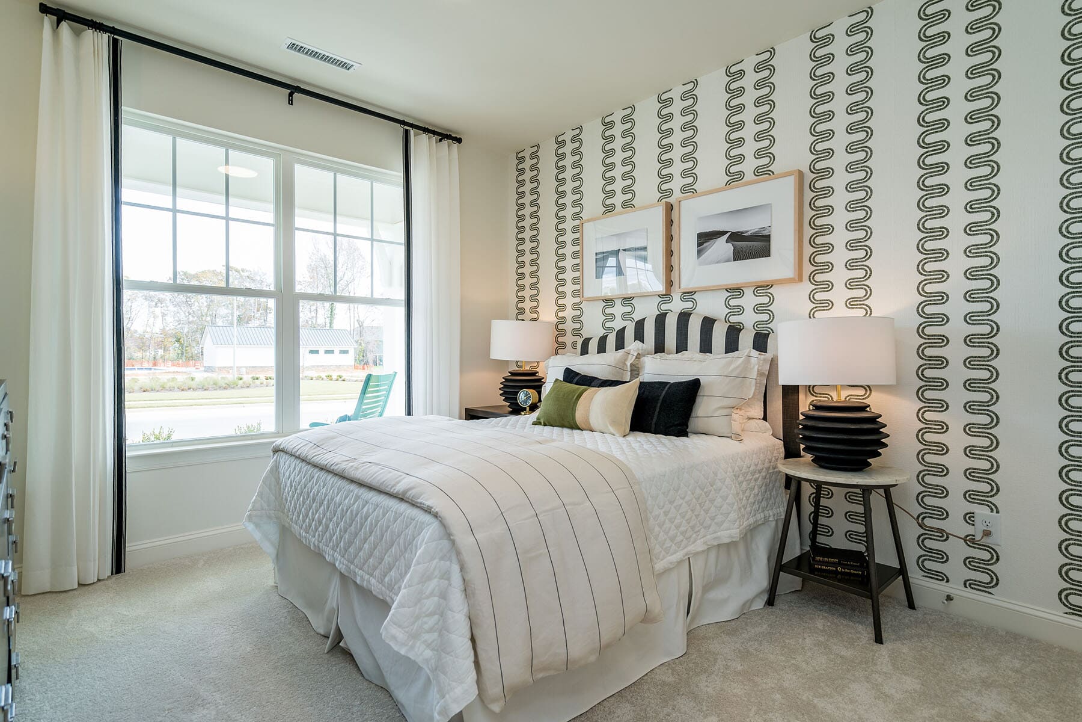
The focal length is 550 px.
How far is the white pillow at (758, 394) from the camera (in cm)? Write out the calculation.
Edge pixels: (759, 353), (749, 419)
Physical size ≈ 33.6 cm
Size in pixels = √((759 − 749)² + (419 − 353)²) = 67 px
Distance from the camera = focal length × physical size ÷ size in pixels = 550 × 33.6 ÷ 67 = 275.8 cm
